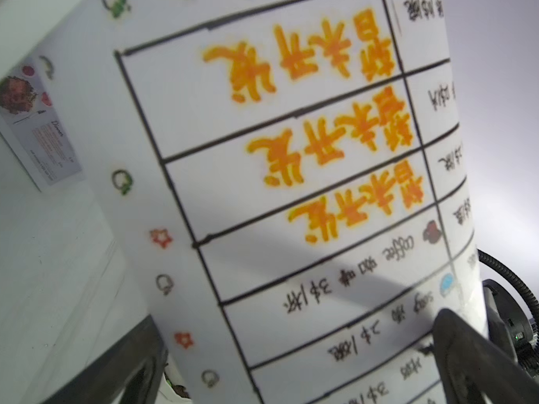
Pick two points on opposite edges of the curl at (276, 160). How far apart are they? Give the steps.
Physical span: about 1.4 cm
Opposite edges: (268, 137), (284, 184)
Span in the image = sqrt((284 - 268)^2 + (184 - 137)^2) = 50 px
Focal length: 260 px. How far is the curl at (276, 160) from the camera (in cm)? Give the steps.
Distance = focal length * physical span / span in the image = 260 * 1.4 / 50 = 7.3 cm
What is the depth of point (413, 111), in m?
0.087
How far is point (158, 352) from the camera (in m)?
0.086
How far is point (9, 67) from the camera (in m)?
0.063
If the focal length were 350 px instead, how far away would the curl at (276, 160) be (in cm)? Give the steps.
Distance = focal length * physical span / span in the image = 350 * 1.4 / 50 = 9.8 cm
